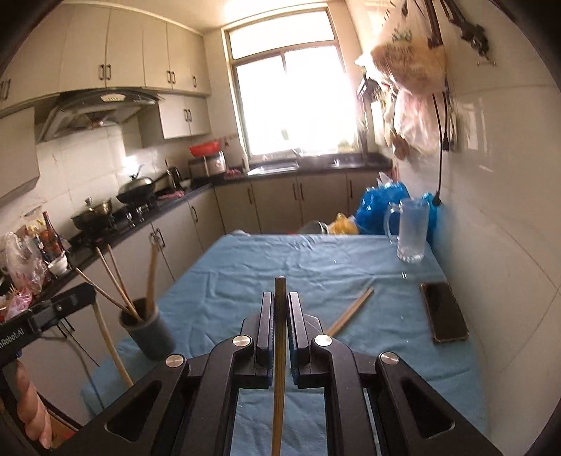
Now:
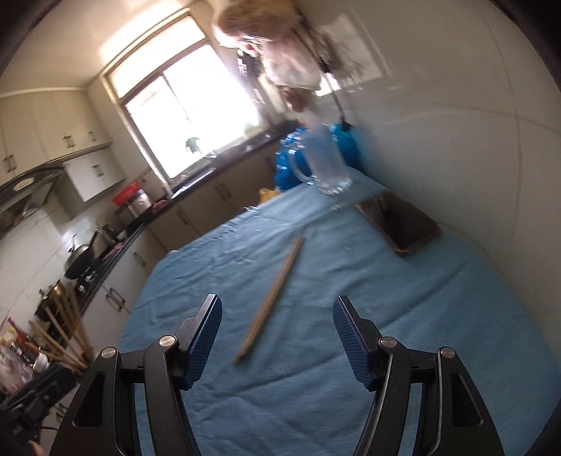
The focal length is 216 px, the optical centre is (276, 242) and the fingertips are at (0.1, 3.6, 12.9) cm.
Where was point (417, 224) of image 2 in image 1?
[455, 324]
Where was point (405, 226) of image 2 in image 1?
[446, 322]
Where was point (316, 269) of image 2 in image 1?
[374, 323]
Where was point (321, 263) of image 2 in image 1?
[379, 320]
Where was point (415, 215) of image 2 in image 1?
[457, 316]
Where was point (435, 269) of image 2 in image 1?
[450, 363]
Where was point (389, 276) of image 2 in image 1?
[420, 353]
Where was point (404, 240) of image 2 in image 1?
[441, 332]
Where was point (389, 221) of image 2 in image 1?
[438, 313]
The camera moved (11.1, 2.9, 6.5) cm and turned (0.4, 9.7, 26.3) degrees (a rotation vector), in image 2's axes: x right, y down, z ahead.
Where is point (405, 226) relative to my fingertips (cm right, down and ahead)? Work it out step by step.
Same point in image 1: (446, 322)
Lens distortion: large, but it has little effect on this depth
With the camera's turn undone = (446, 322) rotated by (-0.4, -9.7, -26.3) degrees = (410, 248)
Parallax in y = 248 - 226 = 22 px
Pixels from centre = 248 - 242 = 6 px
Depth = (focal length × move down - pixels from centre × move ahead) / parallax = (216 × 2.9 - 6 × 6.5) / 22 = (626.4 - 39) / 22 = 587.4 / 22 = 26.7 cm
Right of the camera ≈ 18.4 cm
Down from the camera ≈ -2.3 cm
From the fingertips = (right, down, depth) - fingertips = (18.4, -2.3, 26.7) - (0.1, 3.6, 12.9) = (18.3, -5.9, 13.8) cm
Between the fingers? no
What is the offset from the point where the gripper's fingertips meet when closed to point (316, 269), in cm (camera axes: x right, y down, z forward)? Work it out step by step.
Same point in image 1: (374, 323)
Lens distortion: too large to triangulate
Depth by eye ≈ 31.3 cm
Right of the camera = (x - centre x) × depth / focal length = (316 - 276) × 31.3 / 216 = 5.8 cm
Down from the camera = (y - centre y) × depth / focal length = (269 - 242) × 31.3 / 216 = 3.9 cm
From the fingertips = (right, down, depth) - fingertips = (5.8, 3.9, 31.3) - (0.1, 3.6, 12.9) = (5.7, 0.3, 18.4) cm
Between the fingers? no
